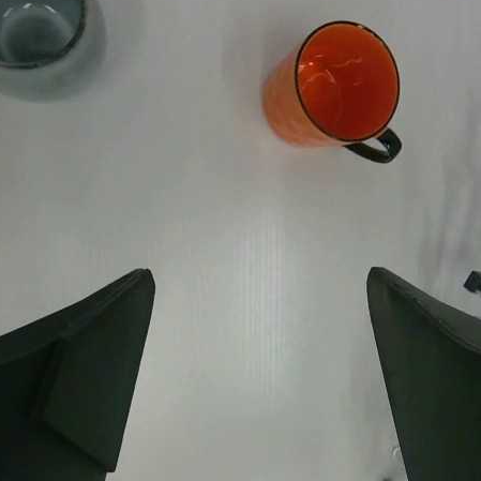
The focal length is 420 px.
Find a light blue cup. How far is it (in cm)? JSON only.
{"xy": [26, 26], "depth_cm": 30.9}
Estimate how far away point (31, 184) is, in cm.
32.4
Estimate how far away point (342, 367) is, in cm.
42.4
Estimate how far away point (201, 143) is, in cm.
36.1
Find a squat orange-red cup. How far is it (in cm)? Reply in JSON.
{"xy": [332, 92], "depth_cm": 38.3}
